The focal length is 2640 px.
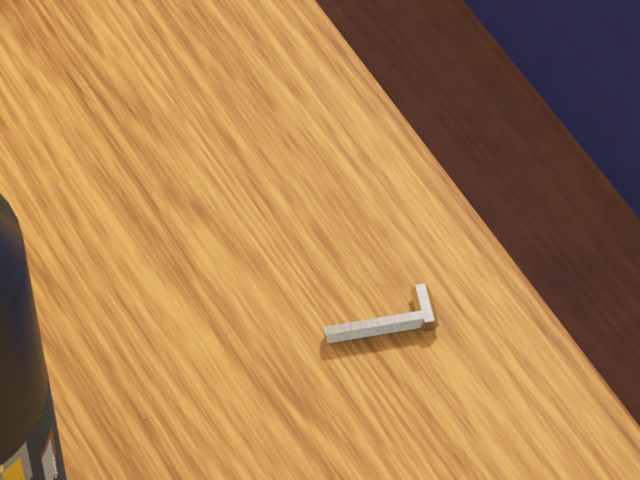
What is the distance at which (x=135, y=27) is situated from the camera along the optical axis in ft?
4.091

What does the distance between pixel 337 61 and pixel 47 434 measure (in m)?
0.341

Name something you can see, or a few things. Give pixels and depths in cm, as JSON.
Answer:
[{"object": "hex key", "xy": [389, 323], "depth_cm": 113.3}]

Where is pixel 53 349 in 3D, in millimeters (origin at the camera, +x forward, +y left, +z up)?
(1137, 115, -47)

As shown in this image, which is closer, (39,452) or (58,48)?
(39,452)

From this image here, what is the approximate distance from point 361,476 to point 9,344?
0.256 meters

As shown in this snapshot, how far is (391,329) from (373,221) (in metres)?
0.063

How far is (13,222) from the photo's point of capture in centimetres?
88.1

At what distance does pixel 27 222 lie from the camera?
46.40 inches

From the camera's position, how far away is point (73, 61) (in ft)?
4.051

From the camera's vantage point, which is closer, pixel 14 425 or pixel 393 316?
pixel 14 425

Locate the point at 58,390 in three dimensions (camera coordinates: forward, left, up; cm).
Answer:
(112.4, 11.1, -6.4)

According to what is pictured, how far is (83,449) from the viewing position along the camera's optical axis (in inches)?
43.56

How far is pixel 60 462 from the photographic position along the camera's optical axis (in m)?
0.978

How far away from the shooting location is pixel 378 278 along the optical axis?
3.795 ft

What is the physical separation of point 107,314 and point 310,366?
93mm

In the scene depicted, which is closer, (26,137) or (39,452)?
(39,452)

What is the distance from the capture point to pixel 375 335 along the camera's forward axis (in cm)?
113.5
